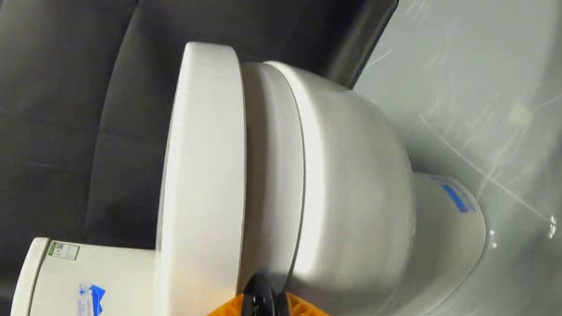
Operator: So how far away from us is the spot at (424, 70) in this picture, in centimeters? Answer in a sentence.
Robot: The depth of the spot at (424, 70) is 71.5 centimeters.
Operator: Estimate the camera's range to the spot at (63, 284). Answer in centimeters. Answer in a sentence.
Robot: The range from the camera to the spot at (63, 284) is 41.9 centimeters.
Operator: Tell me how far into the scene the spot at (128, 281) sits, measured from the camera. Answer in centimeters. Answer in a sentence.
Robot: From where the picture was taken, the spot at (128, 281) is about 49.6 centimeters away.
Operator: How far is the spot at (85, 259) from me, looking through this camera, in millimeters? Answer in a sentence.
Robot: Measured from the camera, the spot at (85, 259) is 510 millimeters away.
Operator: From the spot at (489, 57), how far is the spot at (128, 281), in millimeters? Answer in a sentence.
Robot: A straight line from the spot at (489, 57) to the spot at (128, 281) would be 954 millimeters long.
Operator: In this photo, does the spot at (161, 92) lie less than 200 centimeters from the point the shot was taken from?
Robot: Yes
